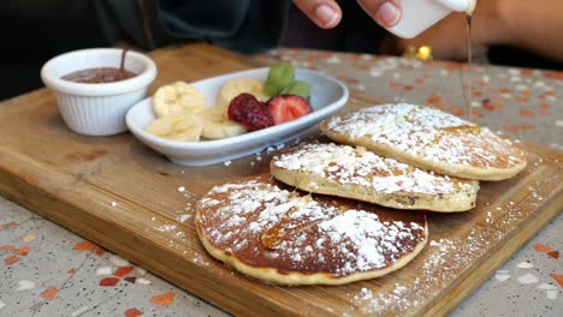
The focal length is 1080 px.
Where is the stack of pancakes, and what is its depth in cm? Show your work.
Location: (353, 196)
Edge pixels: (208, 249), (507, 141)
Size in the image = sqrt((507 - 208)^2 + (249 - 141)^2) = 318 px
Actual size: about 17.4 cm
Distance = focal length * actual size / size in the image = 1080 * 17.4 / 318 = 59.1 cm
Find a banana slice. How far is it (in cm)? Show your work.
Location: (178, 127)
Edge pixels: (147, 129), (202, 126)
Size in the image = sqrt((202 - 147)^2 + (129 - 126)^2) = 55 px
Actual size: about 3.5 cm
Distance = focal length * actual size / size in the image = 1080 * 3.5 / 55 = 68.7 cm
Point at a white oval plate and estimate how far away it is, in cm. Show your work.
Location: (246, 142)
Edge pixels: (142, 142), (347, 96)
Size in the image = sqrt((347 - 142)^2 + (142 - 96)^2) = 210 px
Actual size: about 13.2 cm
Distance = focal length * actual size / size in the image = 1080 * 13.2 / 210 = 67.9 cm
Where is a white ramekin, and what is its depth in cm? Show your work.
Location: (98, 96)
Edge pixels: (57, 95), (153, 79)
Size in the image = sqrt((153 - 57)^2 + (95 - 79)^2) = 97 px
Actual size: about 6.4 cm
Distance = focal length * actual size / size in the image = 1080 * 6.4 / 97 = 71.3 cm
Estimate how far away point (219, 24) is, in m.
0.905
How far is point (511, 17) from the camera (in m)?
0.937
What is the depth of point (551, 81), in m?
0.839
